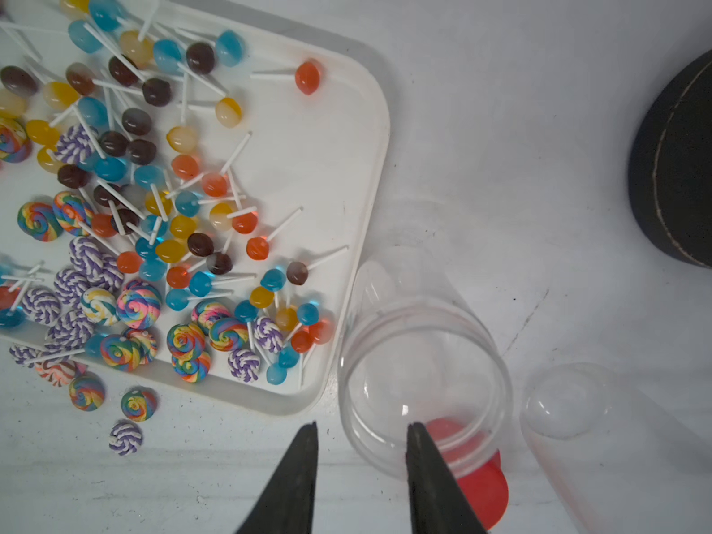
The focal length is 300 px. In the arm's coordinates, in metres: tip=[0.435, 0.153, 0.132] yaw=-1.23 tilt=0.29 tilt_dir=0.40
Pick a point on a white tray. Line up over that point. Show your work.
White tray: pixel (312, 159)
Where the gripper would land: (366, 316)
Gap right in the picture ≈ -0.034 m
Gap up in the picture ≈ 0.096 m
Picture right, in the arm's axes = (cos(yaw), sin(yaw)) = (cos(-1.23), sin(-1.23)) = (0.334, -0.942)
Picture up, in the arm's axes = (-sin(yaw), cos(yaw)) = (0.942, 0.334)
Move = gap right * picture right + gap up * picture up = -0.034 * (0.334, -0.942) + 0.096 * (0.942, 0.334) = (0.079, 0.064) m
Target = tip + move = (0.435, 0.153) + (0.079, 0.064) = (0.514, 0.217) m
Distance to move = sqrt(0.079^2 + 0.064^2) = 0.102 m
Lined up already (within 0.02 m)? 0.102 >= 0.02, so no
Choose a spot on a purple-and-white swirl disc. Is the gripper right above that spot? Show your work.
Purple-and-white swirl disc: pixel (127, 437)
Where the gripper would land: (366, 316)
Gap right in the picture ≈ -0.192 m
Gap up in the picture ≈ -0.101 m
Picture right, in the arm's axes = (cos(yaw), sin(yaw)) = (cos(-1.23), sin(-1.23)) = (0.334, -0.942)
Picture up, in the arm's axes = (-sin(yaw), cos(yaw)) = (0.942, 0.334)
Move = gap right * picture right + gap up * picture up = -0.192 * (0.334, -0.942) + (-0.101) * (0.942, 0.334) = (-0.159, 0.147) m
Target = tip + move = (0.435, 0.153) + (-0.159, 0.147) = (0.276, 0.300) m
Distance to move = sqrt((-0.159)^2 + 0.147^2) = 0.217 m
Lined up (within 0.02 m)? 0.217 >= 0.02, so no
